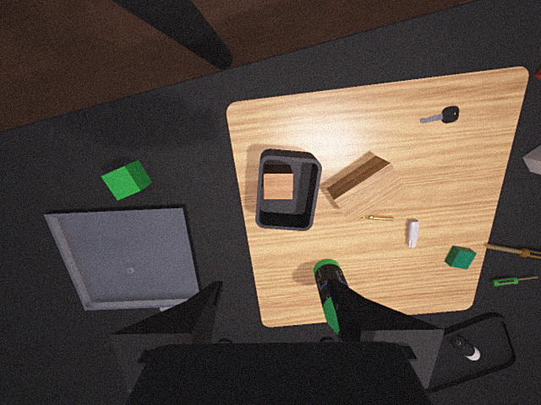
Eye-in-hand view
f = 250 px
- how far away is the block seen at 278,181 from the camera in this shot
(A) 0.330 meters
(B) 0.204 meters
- A
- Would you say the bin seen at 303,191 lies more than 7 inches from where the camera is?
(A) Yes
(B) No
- A
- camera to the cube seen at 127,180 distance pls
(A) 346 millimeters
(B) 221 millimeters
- A
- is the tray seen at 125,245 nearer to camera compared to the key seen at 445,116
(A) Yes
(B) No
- B
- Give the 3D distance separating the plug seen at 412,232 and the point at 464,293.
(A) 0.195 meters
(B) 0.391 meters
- A
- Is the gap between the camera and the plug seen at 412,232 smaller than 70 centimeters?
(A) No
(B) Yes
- B
